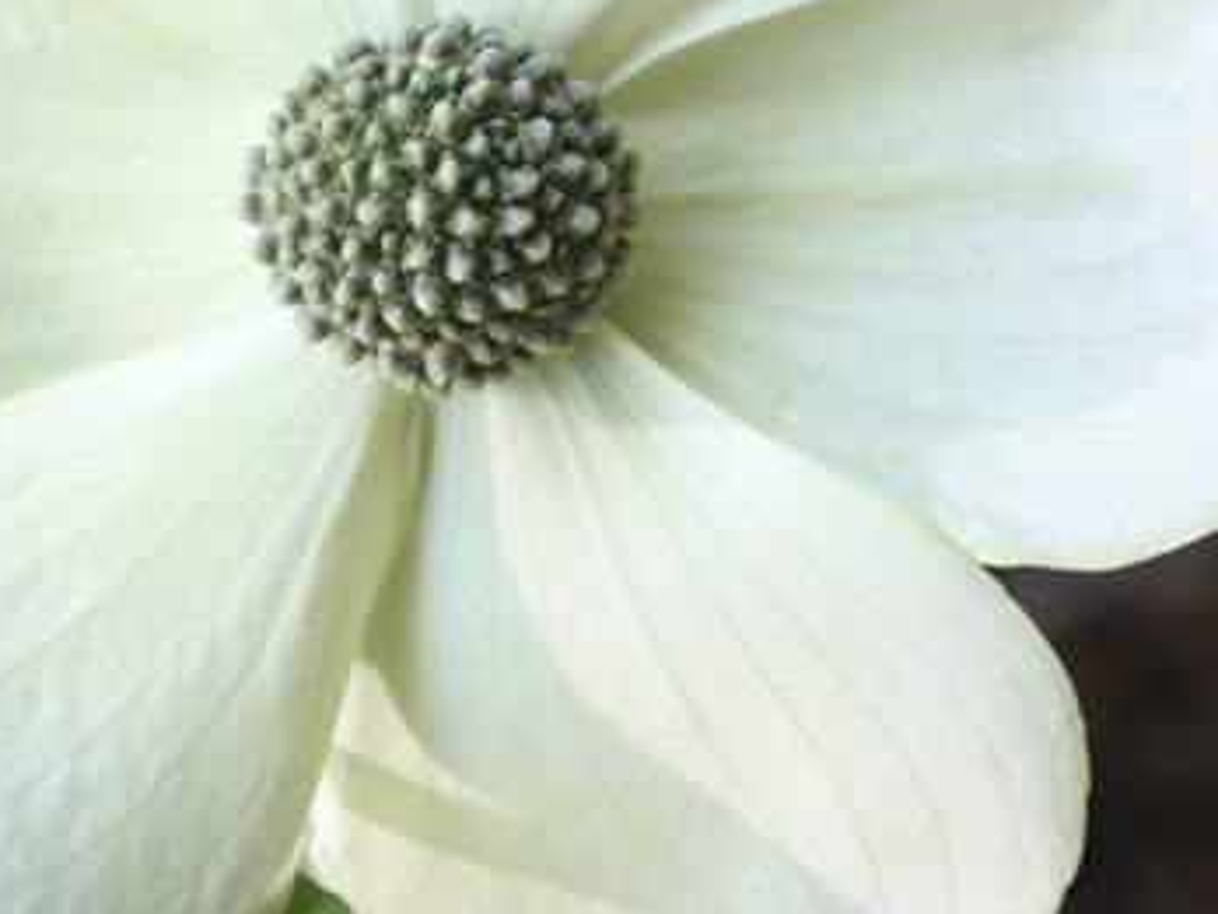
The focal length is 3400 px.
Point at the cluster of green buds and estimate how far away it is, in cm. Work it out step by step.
Location: (442, 204)
Endpoints: (243, 197), (638, 211)
Apparent size = sqrt((638 - 243)^2 + (211 - 197)^2) = 395 px
Actual size: about 2.0 cm
Distance from the camera = focal length * actual size / apparent size = 3400 * 2.0 / 395 = 17.2 cm
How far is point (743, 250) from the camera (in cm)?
17.4
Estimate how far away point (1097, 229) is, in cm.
16.7
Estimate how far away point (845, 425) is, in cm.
17.0
